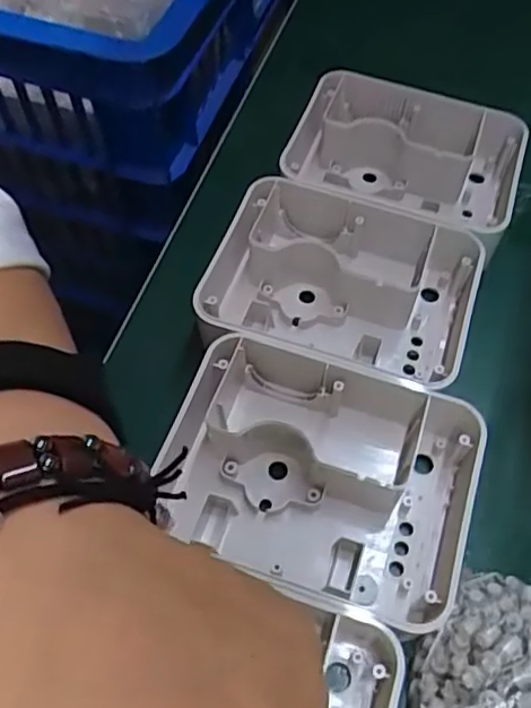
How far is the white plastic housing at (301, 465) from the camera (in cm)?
28.6
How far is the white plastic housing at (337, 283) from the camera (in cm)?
33.1
